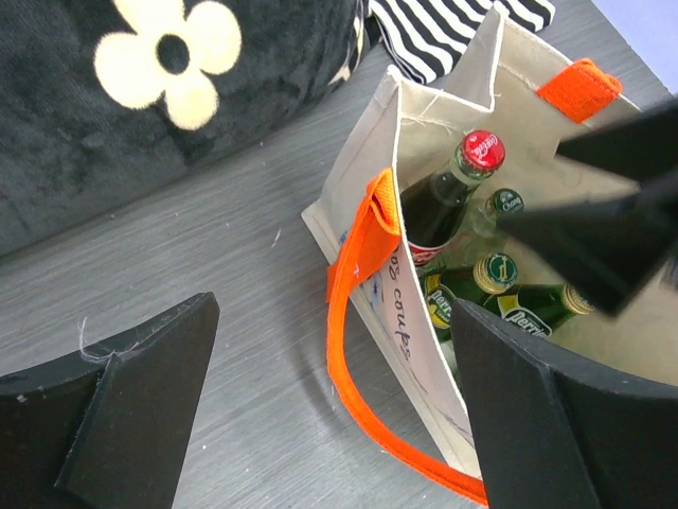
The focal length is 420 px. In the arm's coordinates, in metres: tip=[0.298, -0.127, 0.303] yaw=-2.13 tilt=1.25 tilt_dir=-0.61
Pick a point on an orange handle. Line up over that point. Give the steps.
Orange handle: at (373, 241)
Spot straight below the gripper: (292, 374)
Gap right in the image ≈ 0.035 m
Gap up in the image ≈ 0.059 m
Image right, in the arm's axes = (cos(yaw), sin(yaw)) = (cos(-2.13), sin(-2.13)) = (-0.531, -0.848)
Image up, in the arm's axes = (-sin(yaw), cos(yaw)) = (0.848, -0.531)
Move = gap right × image right + gap up × image up = 0.035 × (-0.531, -0.848) + 0.059 × (0.848, -0.531) = (0.031, -0.061) m
New position = tip + move = (0.298, -0.127) + (0.031, -0.061) = (0.329, -0.188) m
Distance to move = √(0.031² + (-0.061)²) = 0.068 m
Lined up already (within 0.02 m)? 0.068 ≥ 0.02, so no
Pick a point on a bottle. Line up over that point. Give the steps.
Bottle: at (434, 204)
Spot straight below the gripper: (292, 374)
Gap right in the image ≈ 0.086 m
Gap up in the image ≈ 0.101 m
Image right, in the arm's axes = (cos(yaw), sin(yaw)) = (cos(-2.13), sin(-2.13)) = (-0.531, -0.848)
Image up, in the arm's axes = (-sin(yaw), cos(yaw)) = (0.848, -0.531)
Move = gap right × image right + gap up × image up = 0.086 × (-0.531, -0.848) + 0.101 × (0.848, -0.531) = (0.040, -0.127) m
New position = tip + move = (0.298, -0.127) + (0.040, -0.127) = (0.338, -0.254) m
Distance to move = √(0.040² + (-0.127)²) = 0.133 m
Lined up already (within 0.02 m)? 0.133 ≥ 0.02, so no
